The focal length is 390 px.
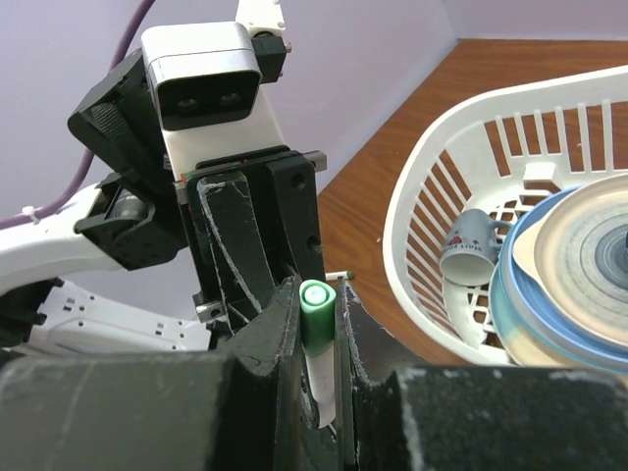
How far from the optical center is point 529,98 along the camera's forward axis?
1.434 feet

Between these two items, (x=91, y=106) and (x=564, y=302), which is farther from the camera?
(x=564, y=302)

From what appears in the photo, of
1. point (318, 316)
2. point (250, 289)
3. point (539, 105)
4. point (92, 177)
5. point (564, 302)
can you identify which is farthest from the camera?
point (92, 177)

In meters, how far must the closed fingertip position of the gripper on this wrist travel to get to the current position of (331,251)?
0.56

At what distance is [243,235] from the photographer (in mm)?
178

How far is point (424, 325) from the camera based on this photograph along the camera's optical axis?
0.35 metres

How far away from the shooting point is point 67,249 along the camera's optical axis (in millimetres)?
309

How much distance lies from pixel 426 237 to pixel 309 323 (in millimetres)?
447

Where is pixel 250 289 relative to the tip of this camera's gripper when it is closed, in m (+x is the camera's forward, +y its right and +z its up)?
(0.029, -0.031, -0.004)

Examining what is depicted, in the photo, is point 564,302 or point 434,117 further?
point 434,117

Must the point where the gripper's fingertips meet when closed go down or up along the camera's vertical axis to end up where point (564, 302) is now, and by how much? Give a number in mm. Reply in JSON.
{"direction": "down", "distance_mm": 42}

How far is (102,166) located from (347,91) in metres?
0.49

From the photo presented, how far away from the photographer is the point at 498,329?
1.331ft

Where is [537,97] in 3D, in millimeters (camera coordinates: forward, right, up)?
(432, 244, 163)

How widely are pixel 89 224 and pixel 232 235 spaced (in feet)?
0.57

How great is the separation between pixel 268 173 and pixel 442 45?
849 mm

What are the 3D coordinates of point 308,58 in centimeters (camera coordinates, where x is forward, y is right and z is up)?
(73.0, -2.5, 34.8)

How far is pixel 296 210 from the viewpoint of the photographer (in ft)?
0.62

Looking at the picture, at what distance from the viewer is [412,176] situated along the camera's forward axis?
0.47 m

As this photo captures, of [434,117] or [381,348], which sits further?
[434,117]

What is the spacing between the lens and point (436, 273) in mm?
497

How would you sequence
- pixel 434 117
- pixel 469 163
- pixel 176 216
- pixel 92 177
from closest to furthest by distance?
pixel 176 216 < pixel 469 163 < pixel 92 177 < pixel 434 117

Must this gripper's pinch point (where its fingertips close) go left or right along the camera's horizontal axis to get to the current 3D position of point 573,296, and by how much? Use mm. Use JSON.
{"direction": "right", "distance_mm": 249}

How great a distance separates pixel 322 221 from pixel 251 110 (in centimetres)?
59.8

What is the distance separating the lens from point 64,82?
22.17 inches

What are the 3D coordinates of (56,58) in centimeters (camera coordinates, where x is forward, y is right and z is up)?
(54.7, -38.1, 26.3)

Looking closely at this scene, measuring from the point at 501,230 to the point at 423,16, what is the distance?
547mm
